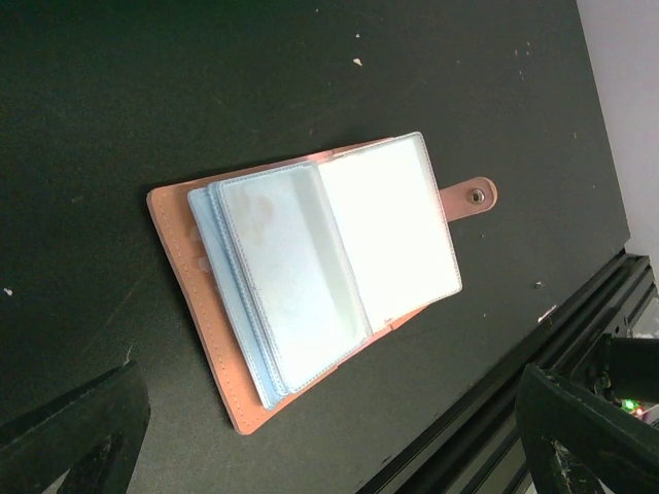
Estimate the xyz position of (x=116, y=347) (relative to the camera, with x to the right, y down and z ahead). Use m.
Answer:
(-0.075, 0.034, 0.142)

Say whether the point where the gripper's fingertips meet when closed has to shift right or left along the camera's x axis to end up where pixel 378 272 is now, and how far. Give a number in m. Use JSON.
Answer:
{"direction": "right", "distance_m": 0.025}

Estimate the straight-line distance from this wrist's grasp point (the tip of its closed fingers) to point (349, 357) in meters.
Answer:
0.117

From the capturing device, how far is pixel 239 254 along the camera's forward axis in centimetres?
16.3

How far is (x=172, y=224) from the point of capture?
0.506 ft

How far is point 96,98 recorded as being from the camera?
148 millimetres

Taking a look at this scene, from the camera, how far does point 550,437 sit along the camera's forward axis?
81 mm

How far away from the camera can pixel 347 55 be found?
0.785 ft

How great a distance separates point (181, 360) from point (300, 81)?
149 millimetres

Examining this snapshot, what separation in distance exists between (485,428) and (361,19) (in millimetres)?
291

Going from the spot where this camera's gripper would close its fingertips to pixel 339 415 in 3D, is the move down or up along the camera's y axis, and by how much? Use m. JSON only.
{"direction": "down", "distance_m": 0.049}

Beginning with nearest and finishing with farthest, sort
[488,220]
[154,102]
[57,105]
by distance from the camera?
[57,105]
[154,102]
[488,220]

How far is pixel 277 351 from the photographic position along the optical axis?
0.168 meters

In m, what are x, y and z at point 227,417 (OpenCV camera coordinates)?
(-0.042, 0.068, 0.164)

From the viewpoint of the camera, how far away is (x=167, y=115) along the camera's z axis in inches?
6.47

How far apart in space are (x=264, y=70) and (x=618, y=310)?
1.609 ft

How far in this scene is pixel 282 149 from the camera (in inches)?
7.85

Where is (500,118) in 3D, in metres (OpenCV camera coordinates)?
(0.152, -0.117, 0.359)

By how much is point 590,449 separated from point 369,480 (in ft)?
0.545

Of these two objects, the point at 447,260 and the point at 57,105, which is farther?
the point at 447,260

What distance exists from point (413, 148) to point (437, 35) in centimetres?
14.6

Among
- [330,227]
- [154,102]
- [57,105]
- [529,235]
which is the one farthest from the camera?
[529,235]

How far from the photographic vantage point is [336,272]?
0.197m

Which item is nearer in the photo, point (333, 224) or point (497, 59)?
point (333, 224)

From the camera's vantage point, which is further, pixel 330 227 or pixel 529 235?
pixel 529 235

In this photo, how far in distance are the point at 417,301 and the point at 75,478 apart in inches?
7.14

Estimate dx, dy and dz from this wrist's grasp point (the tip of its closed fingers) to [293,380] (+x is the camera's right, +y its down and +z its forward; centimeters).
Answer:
(-1.6, 2.2, 7.6)
